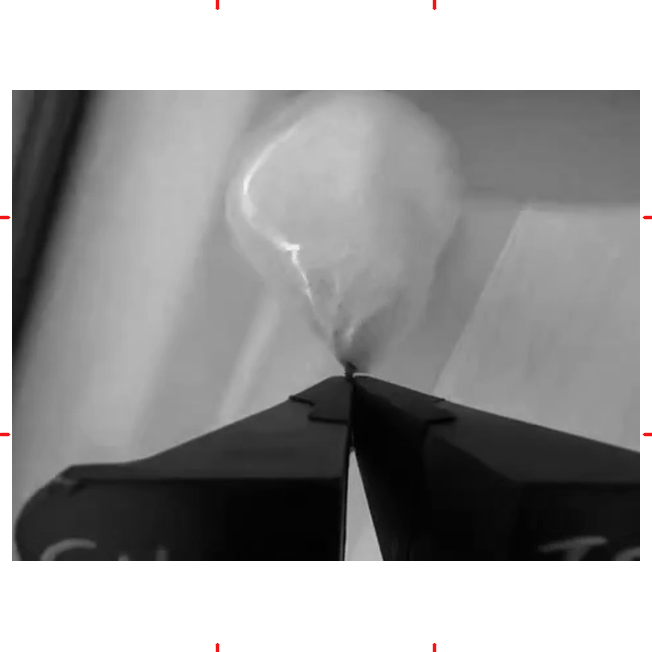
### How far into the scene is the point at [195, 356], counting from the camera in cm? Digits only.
23.5

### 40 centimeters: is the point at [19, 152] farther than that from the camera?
no

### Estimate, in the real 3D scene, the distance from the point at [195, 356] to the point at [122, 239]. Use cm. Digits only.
8.8

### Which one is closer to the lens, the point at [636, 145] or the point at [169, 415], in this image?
point at [636, 145]

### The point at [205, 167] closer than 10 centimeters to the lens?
no

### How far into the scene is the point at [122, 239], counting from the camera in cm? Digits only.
25.3

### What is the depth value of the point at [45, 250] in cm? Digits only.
27.1

